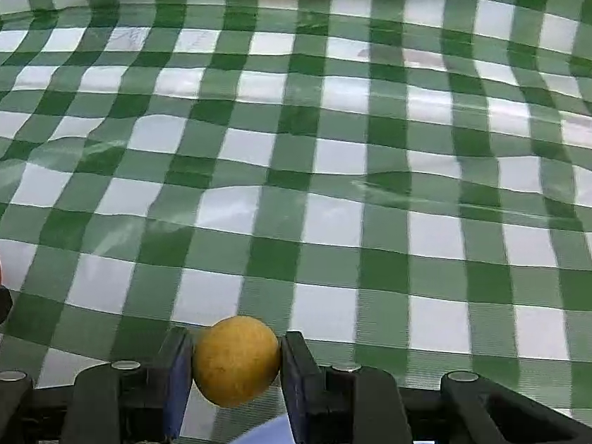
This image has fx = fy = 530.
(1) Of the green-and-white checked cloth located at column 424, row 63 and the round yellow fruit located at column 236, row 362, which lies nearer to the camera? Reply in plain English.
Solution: In the comparison between the green-and-white checked cloth located at column 424, row 63 and the round yellow fruit located at column 236, row 362, the closer to the camera is the round yellow fruit.
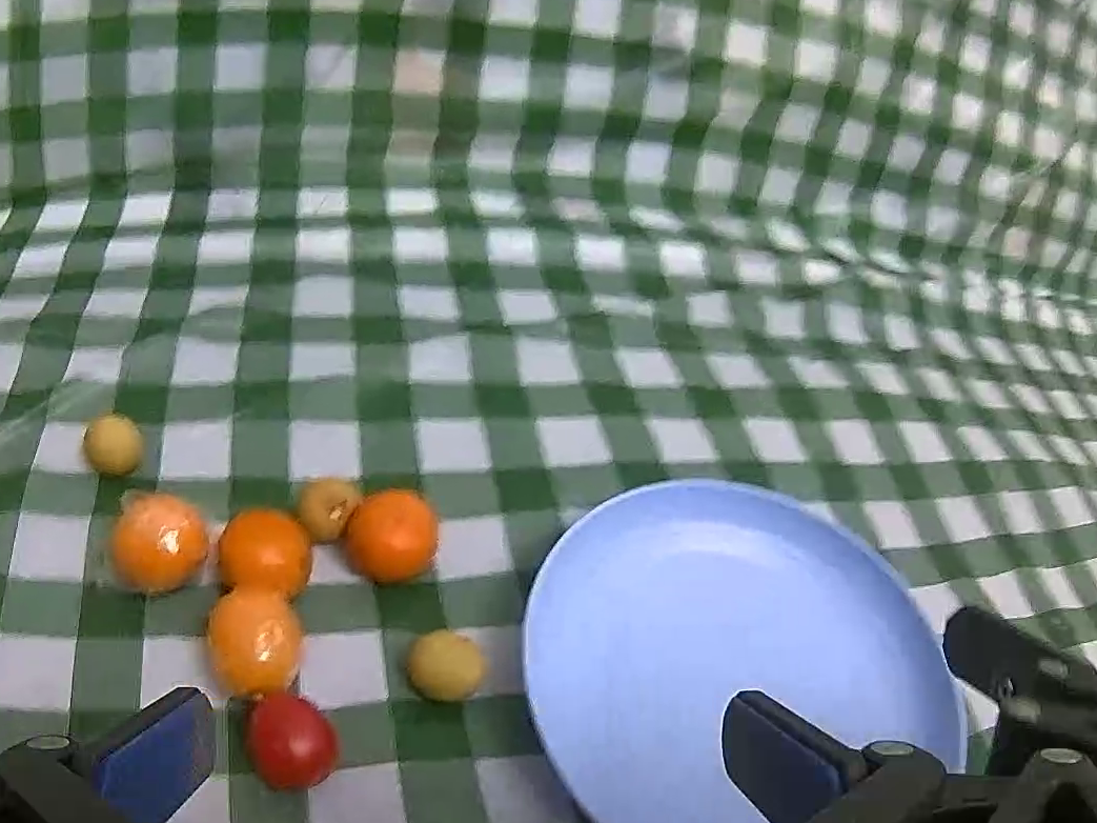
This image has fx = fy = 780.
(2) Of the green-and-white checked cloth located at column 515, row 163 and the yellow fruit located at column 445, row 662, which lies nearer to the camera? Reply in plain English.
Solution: In the comparison between the green-and-white checked cloth located at column 515, row 163 and the yellow fruit located at column 445, row 662, the closer to the camera is the yellow fruit.
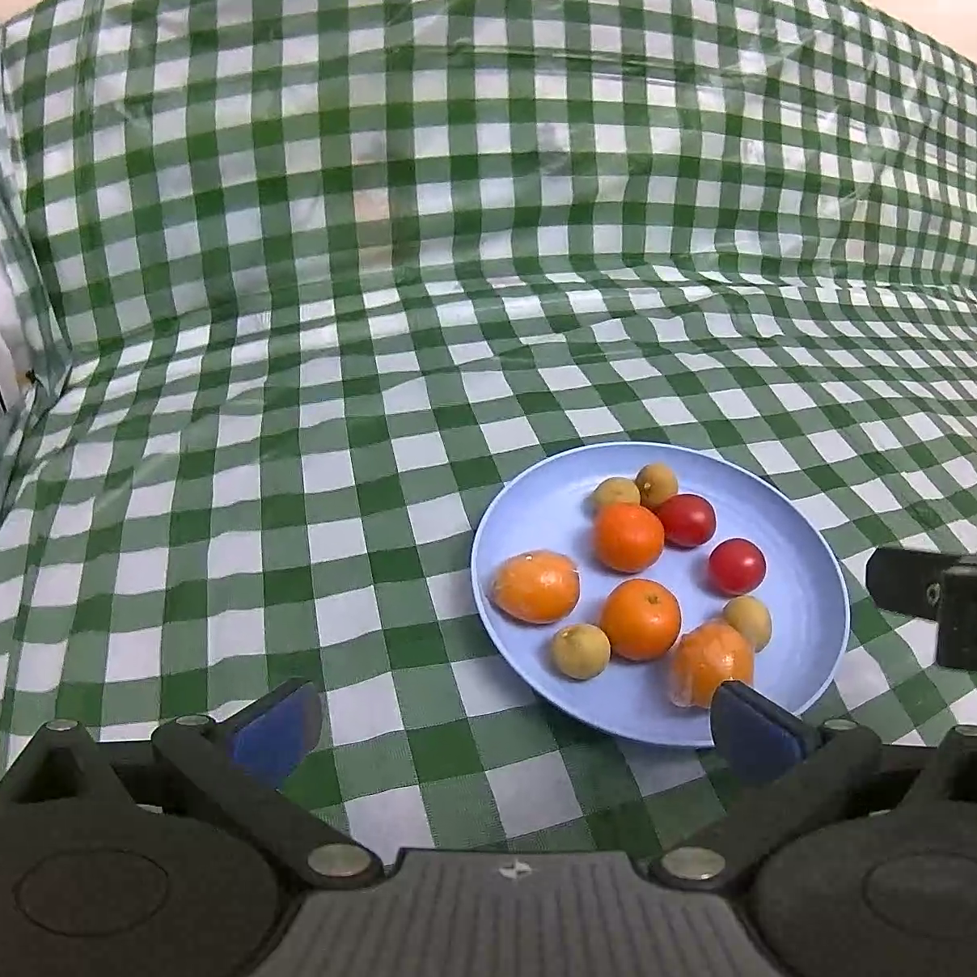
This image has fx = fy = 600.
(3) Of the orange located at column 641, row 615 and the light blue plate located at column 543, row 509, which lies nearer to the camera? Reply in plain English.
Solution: In the comparison between the orange located at column 641, row 615 and the light blue plate located at column 543, row 509, the closer to the camera is the orange.
